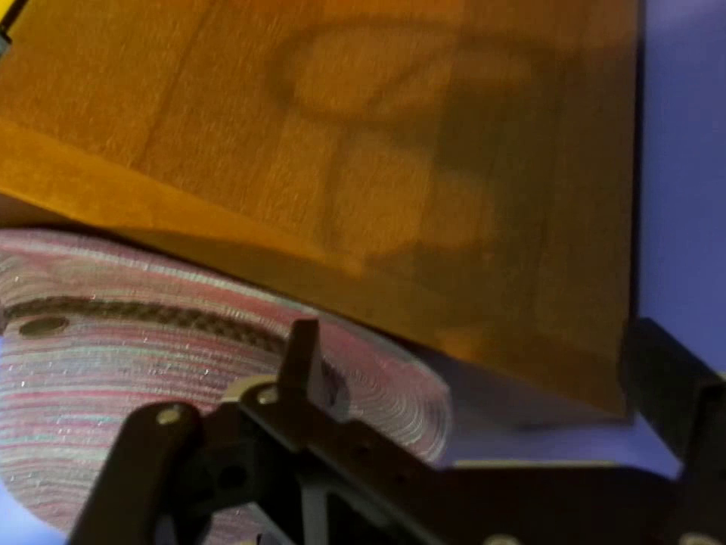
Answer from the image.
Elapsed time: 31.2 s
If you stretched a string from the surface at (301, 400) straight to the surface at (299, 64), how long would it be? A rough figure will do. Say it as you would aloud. two hundred forty-eight millimetres
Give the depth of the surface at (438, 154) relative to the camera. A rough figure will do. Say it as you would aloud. three hundred forty millimetres
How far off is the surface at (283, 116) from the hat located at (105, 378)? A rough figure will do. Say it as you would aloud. one hundred sixty-seven millimetres
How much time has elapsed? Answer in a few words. 31.2 seconds
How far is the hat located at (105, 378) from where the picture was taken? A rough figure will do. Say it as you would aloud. two hundred eighty-seven millimetres
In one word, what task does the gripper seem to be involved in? Grasping
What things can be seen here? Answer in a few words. Wooden object, pink striped hat-like item, braided cord, black gripper
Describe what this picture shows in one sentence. A black gripper is held open over a pink striped woven item with a brown braided cord, which looks like a hat, beside a wooden object on a bluish surface.
